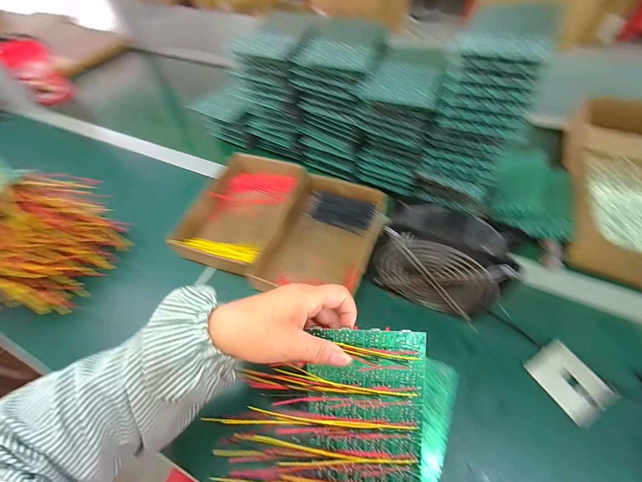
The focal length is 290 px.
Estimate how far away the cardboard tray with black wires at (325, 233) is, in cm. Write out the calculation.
Opposite edges: (312, 173), (263, 291)
True span ~ 20.5 cm
Apparent span = sqrt((312 - 263)**2 + (291 - 173)**2) = 128 px
Depth = focal length * true span / apparent span = 290 * 20.5 / 128 = 46.4 cm
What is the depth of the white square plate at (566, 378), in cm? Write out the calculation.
Opposite edges: (539, 350), (601, 413)
True span ~ 10.5 cm
Apparent span = sqrt((601 - 539)**2 + (413 - 350)**2) = 88 px
Depth = focal length * true span / apparent span = 290 * 10.5 / 88 = 34.6 cm
